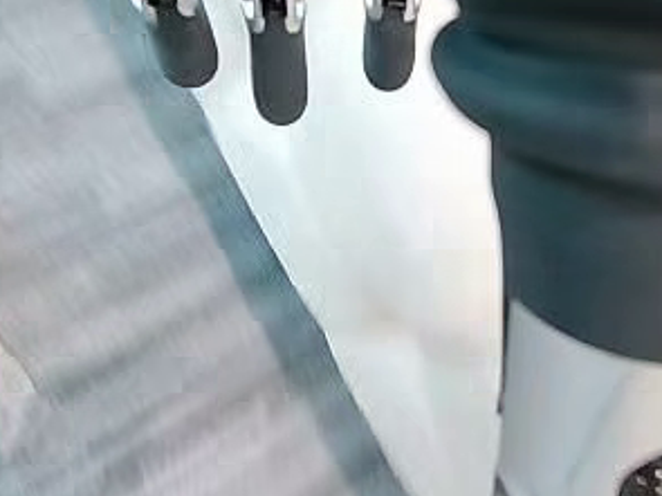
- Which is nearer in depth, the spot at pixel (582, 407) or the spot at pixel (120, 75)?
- The spot at pixel (582, 407) is closest.
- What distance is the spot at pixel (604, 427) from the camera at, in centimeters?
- It's roughly 6.2 cm from the lens.
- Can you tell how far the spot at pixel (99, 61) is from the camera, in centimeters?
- I'd estimate 64.4 cm.
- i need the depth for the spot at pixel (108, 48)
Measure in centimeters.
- Around 64.8 cm.
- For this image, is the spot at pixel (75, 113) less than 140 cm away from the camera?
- Yes.
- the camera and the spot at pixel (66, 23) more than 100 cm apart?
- No.
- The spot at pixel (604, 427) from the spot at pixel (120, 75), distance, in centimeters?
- About 65.2 cm.
